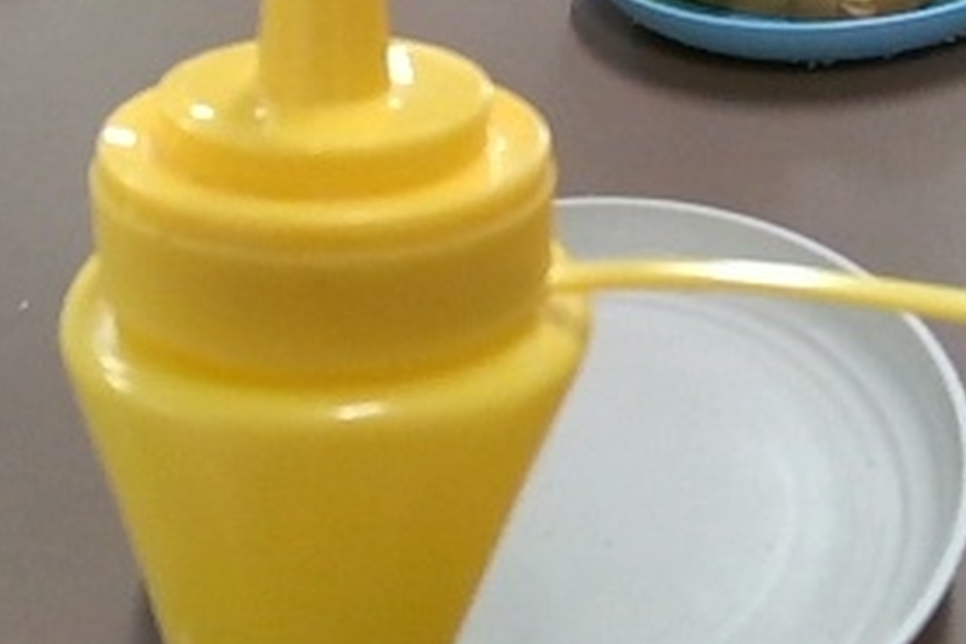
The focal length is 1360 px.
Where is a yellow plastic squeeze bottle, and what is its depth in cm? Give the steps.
Pixel: (323, 348)
Endpoints: (70, 289), (537, 450)
Size in the image = sqrt((537 - 70)^2 + (450 - 289)^2) = 494 px
Real size ≈ 3.9 cm
Distance = focal length * real size / size in the image = 1360 * 3.9 / 494 = 10.7 cm
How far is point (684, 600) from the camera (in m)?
0.306
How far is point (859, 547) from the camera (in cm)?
30.5
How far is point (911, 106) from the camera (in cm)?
47.5
